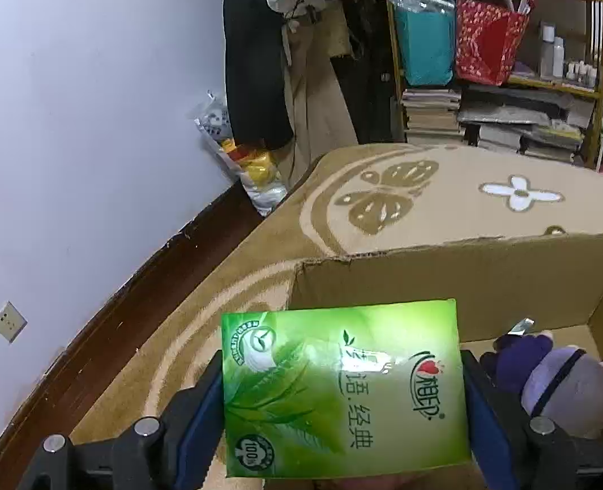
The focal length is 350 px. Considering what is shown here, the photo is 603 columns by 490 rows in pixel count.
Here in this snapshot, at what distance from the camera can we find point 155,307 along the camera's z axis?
1.097 m

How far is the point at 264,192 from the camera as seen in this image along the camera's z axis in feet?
3.998

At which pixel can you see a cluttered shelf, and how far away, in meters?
(507, 63), 0.771 meters

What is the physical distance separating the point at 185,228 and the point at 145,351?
91.2 centimetres

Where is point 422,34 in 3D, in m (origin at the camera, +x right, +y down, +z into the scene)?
(0.327, -0.618, 0.837)

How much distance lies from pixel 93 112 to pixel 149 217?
0.398 m

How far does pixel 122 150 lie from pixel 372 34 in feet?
2.959

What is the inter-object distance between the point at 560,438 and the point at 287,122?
1.115 meters

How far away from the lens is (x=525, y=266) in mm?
192

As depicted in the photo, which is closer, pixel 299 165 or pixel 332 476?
pixel 332 476

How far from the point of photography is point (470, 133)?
1.032m

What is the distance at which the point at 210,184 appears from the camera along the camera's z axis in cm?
125.3

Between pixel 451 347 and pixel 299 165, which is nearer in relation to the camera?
pixel 451 347

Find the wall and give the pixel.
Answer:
[37,120]

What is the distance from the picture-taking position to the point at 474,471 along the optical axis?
0.567 feet

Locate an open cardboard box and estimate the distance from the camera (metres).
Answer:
[461,267], 0.200 metres

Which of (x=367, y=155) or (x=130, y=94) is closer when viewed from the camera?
(x=367, y=155)

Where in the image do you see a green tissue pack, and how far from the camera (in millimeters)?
(342,387), 86 millimeters

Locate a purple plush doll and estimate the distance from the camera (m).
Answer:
[557, 387], 0.159 m

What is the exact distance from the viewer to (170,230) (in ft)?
3.815

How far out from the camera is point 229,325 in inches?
3.91

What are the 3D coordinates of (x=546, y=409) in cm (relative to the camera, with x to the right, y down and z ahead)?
(14.9, 10.1, 15.9)
